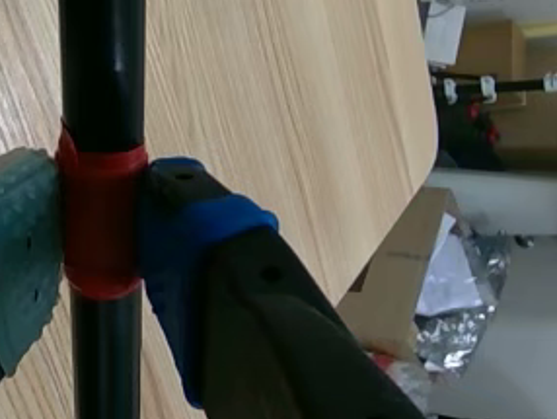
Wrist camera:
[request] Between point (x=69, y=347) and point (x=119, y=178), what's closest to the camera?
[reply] Point (x=119, y=178).
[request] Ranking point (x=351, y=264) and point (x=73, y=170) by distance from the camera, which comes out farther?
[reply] Point (x=351, y=264).
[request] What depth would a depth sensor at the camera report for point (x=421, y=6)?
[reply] 2233mm.
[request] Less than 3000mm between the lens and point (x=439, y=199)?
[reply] Yes.
